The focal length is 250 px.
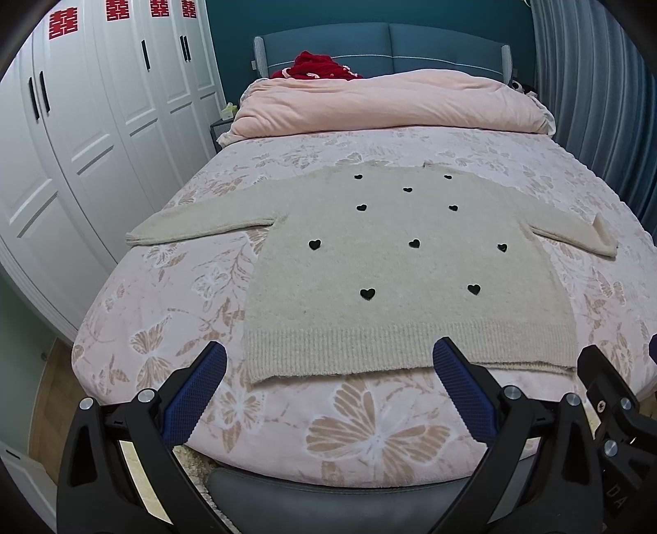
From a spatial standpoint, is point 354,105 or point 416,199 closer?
point 416,199

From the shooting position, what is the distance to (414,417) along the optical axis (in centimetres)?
22.0

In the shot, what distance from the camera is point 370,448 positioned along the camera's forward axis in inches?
8.17

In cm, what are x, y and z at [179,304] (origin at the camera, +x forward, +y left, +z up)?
(35.7, 24.1, -6.3)

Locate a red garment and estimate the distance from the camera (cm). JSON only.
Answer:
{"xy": [320, 66], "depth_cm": 105.5}

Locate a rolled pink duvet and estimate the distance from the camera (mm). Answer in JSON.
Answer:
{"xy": [390, 103], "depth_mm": 850}

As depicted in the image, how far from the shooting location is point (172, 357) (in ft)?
0.950

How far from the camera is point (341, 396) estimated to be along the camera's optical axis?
247 millimetres

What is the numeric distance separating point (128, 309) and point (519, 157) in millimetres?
1242

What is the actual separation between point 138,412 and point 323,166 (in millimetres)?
692

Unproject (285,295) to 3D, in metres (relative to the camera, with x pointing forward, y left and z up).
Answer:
(0.342, 0.058, -0.040)

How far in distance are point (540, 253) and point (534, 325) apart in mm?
167

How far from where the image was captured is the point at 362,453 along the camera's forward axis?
205mm

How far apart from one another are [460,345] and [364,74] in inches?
70.26

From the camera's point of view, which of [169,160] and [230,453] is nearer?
[230,453]

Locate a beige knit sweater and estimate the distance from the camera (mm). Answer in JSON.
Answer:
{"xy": [394, 263], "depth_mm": 366}

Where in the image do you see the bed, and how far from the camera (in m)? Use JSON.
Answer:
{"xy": [370, 431], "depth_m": 0.218}

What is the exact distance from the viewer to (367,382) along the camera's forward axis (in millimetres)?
255

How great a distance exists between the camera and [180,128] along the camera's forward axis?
51.16 inches

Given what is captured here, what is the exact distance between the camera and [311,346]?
0.925 feet

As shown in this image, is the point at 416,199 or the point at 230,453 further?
the point at 416,199
